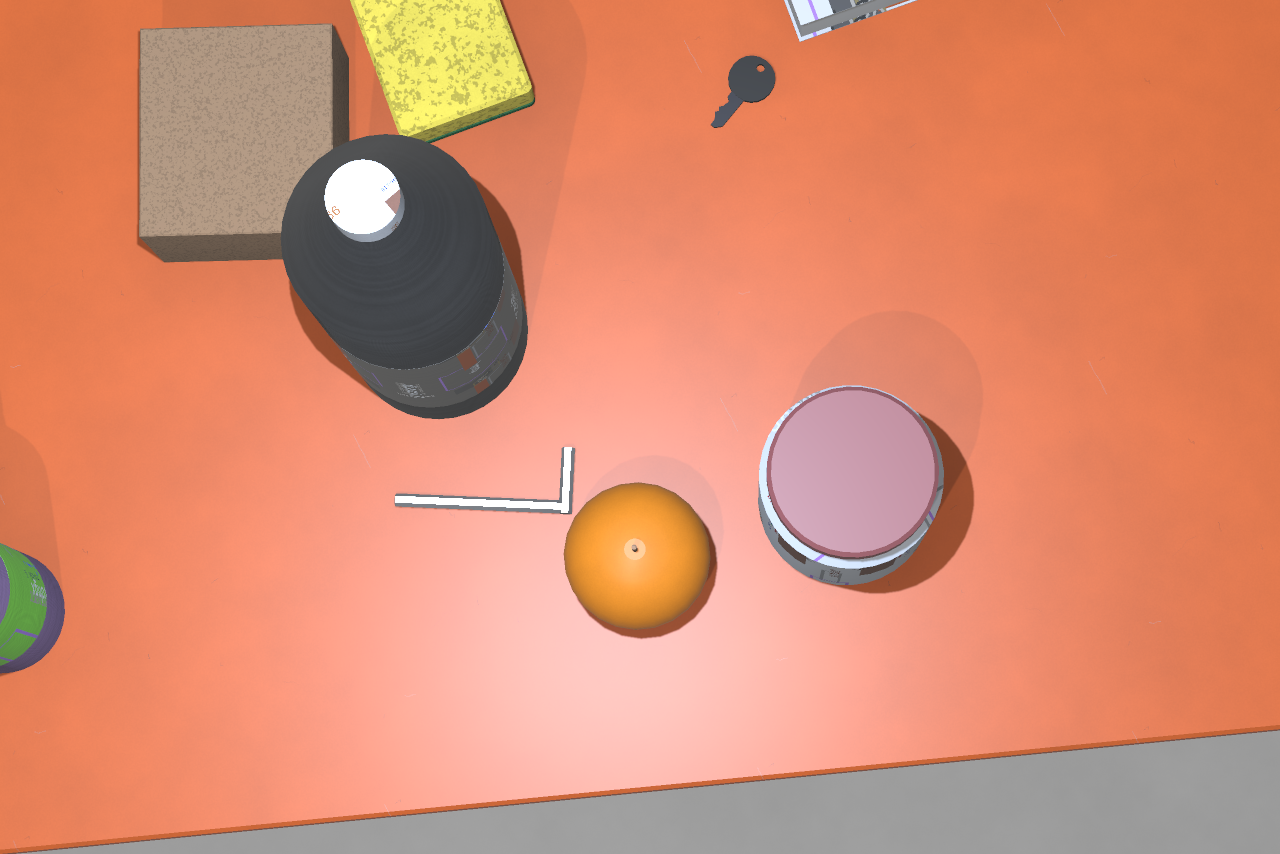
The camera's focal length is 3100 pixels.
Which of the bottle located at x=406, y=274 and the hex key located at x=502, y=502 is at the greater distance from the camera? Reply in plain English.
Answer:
In terms of distance to the camera, between the bottle located at x=406, y=274 and the hex key located at x=502, y=502 the larger belongs to the hex key.
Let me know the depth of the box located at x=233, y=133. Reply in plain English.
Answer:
Looking through the camera, the box located at x=233, y=133 is about 1.48 metres away.
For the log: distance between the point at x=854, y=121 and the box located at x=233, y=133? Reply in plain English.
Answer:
The direct distance between the point at x=854, y=121 and the box located at x=233, y=133 works out to 0.31 metres.
